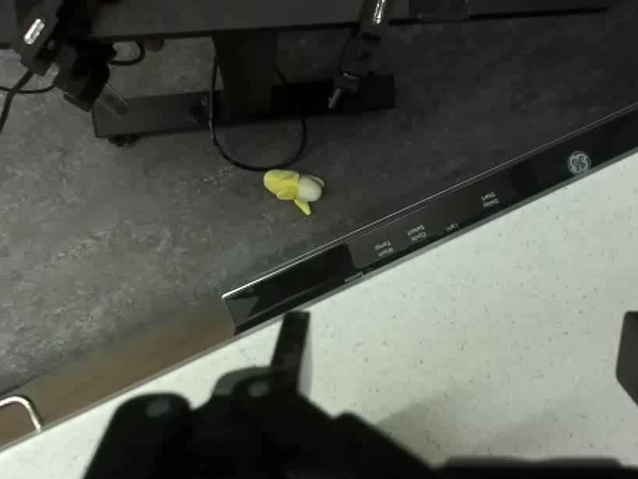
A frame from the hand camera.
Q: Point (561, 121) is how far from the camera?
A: The depth is 1.33 meters.
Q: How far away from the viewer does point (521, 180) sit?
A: Estimated at 0.47 meters.
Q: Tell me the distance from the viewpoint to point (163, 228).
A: Estimated at 1.25 meters.
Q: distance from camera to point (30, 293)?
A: Around 1.24 meters.
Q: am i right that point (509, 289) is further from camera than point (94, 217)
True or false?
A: false
